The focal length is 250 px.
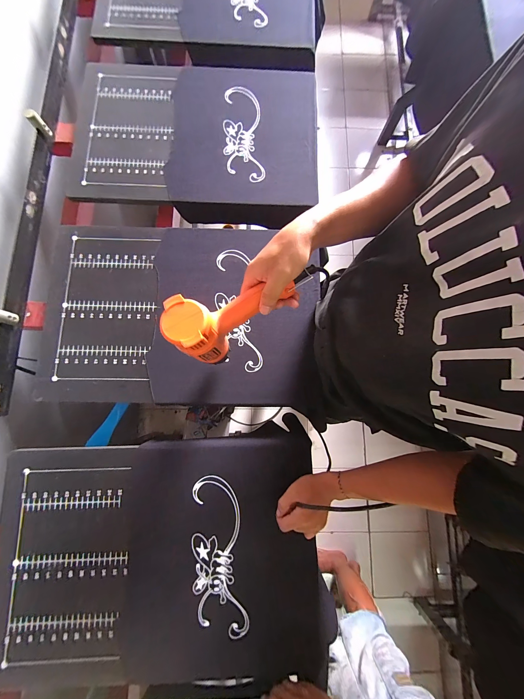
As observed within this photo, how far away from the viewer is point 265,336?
55.8 centimetres

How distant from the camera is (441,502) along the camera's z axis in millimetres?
373

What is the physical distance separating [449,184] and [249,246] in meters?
0.42

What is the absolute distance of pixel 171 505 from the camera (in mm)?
498

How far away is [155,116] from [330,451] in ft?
5.12

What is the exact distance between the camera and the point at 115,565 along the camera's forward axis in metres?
0.47

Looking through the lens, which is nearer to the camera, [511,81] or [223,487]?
[511,81]

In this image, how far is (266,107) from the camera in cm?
67.8

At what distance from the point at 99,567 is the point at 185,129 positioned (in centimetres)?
99.0

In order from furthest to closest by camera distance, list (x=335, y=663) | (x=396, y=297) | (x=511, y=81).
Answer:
(x=335, y=663)
(x=396, y=297)
(x=511, y=81)

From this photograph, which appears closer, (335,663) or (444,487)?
(444,487)

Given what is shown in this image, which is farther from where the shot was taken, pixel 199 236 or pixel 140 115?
pixel 140 115

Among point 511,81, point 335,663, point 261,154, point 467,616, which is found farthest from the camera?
point 467,616

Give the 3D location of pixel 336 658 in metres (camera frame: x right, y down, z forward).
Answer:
(0.221, 0.915, 0.750)

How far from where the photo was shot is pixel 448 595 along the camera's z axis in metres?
1.36

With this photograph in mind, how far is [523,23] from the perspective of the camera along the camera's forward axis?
857mm

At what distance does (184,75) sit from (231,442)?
951mm

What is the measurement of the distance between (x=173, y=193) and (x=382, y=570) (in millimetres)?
1967

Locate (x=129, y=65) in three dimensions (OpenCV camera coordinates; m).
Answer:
(-0.361, -0.772, 0.689)

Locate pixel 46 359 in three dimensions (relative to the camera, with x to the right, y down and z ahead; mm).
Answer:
(-455, 22, 535)

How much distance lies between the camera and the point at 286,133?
658 millimetres

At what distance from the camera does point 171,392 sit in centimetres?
51.4

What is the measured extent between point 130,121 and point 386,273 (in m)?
0.79
